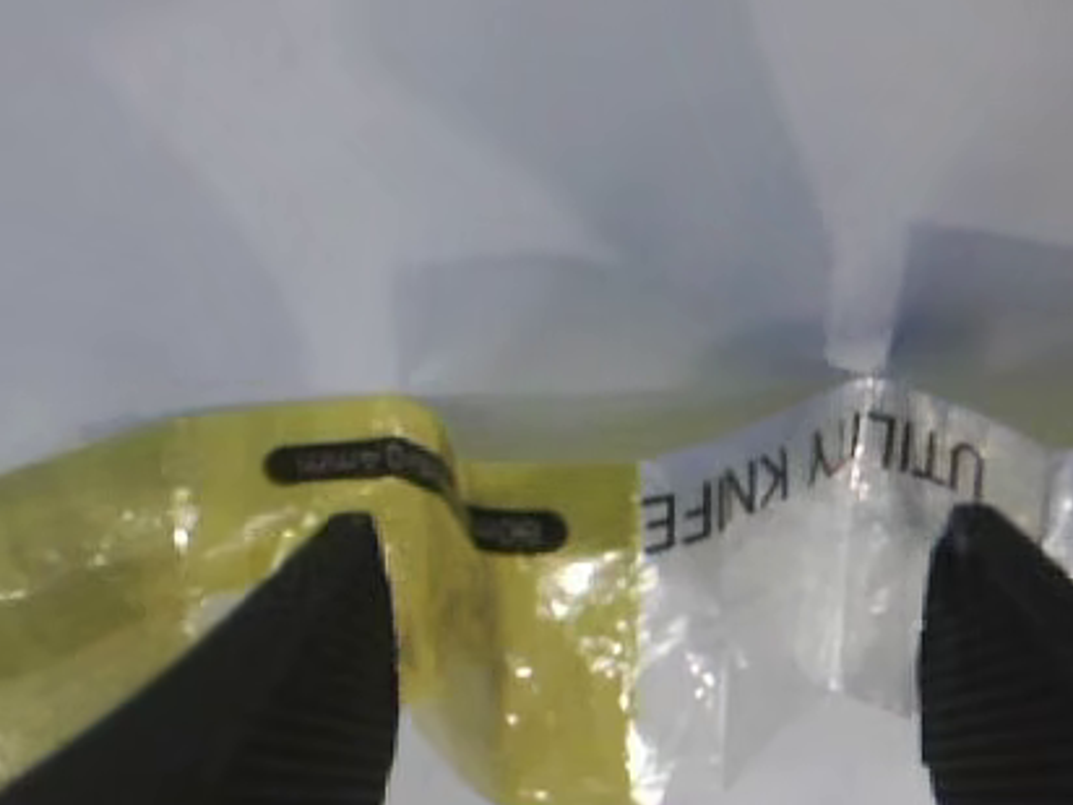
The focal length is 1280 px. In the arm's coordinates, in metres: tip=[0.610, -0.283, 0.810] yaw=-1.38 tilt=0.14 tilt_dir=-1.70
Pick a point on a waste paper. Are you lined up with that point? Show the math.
Waste paper: pixel (608, 590)
Going straight down, the gripper lands at: (654, 547)
Gap right in the picture ≈ -0.004 m
Gap up in the picture ≈ -0.002 m
Picture right, in the arm's axes = (cos(yaw), sin(yaw)) = (cos(-1.38), sin(-1.38)) = (0.190, -0.982)
Picture up, in the arm's axes = (-sin(yaw), cos(yaw)) = (0.982, 0.190)
Move = gap right · picture right + gap up · picture up = -0.004 · (0.190, -0.982) + (-0.002) · (0.982, 0.190) = (-0.003, 0.004) m
New position = tip + move = (0.610, -0.283) + (-0.003, 0.004) = (0.607, -0.279) m
Length of the move = √((-0.003)² + 0.004²) = 0.005 m
Lined up (within 0.02 m)? 0.005 < 0.02, so yes
